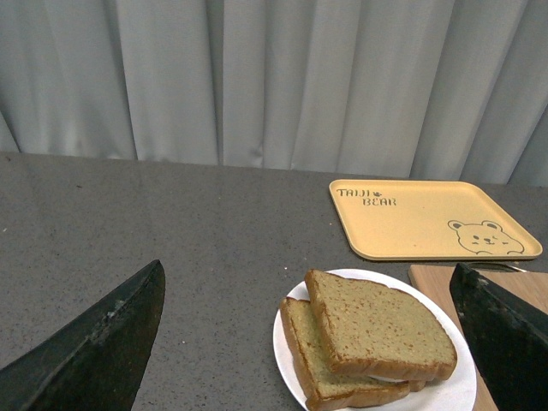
Question: what's the real distance the point at [384, 244] to the point at [99, 15]
(Unit: inches) Roughly is fine. Just the number.
Answer: 24

Question: Estimate the distance from the camera to the point at [244, 149]. (Unit: inches) Roughly is fine. Just the number.
Answer: 28

Question: Find the distance between the point at [99, 15] and the camera. (Unit: inches) Roughly is fine. Just the number.
Answer: 23

Question: Say whether the point at [251, 160] sits closer to the lens than the point at [384, 244] does. (Y/N)
Answer: N

Question: Please tell me the depth of the point at [282, 253] as seen from the camera. (Unit: inches) Roughly is fine. Just the number.
Answer: 20

Question: Please compute the straight-line distance between the point at [498, 61] and the point at [282, 253]. (Unit: inches) Roughly is fine. Just the number.
Answer: 20

Question: ok so the point at [367, 254] and the point at [498, 61], which one is further away from the camera in this shot
Answer: point at [498, 61]

